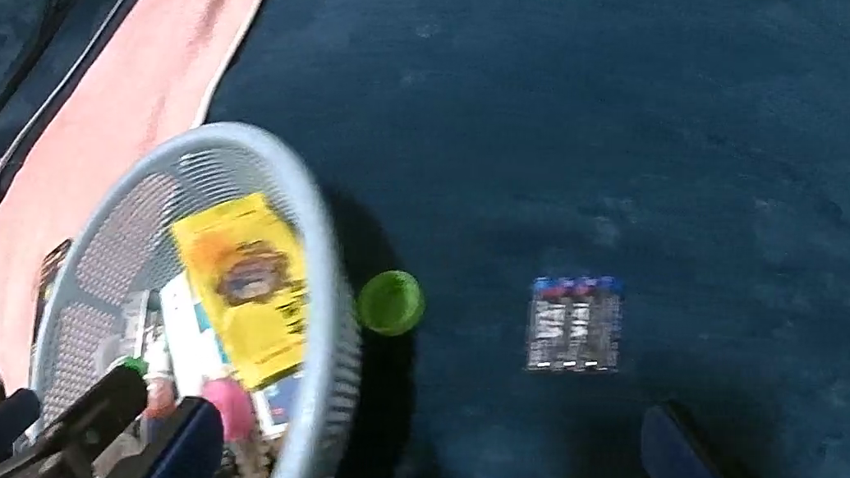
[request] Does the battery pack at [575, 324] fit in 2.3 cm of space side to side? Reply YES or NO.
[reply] NO
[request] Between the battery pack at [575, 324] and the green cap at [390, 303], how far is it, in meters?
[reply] Close to 0.089 m.
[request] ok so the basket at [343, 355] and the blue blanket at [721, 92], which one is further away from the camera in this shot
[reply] The blue blanket, it's more distant.
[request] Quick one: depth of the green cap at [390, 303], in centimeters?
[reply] 24.4 cm or so.
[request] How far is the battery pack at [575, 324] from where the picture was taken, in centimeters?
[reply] Somewhere near 20.8 cm.
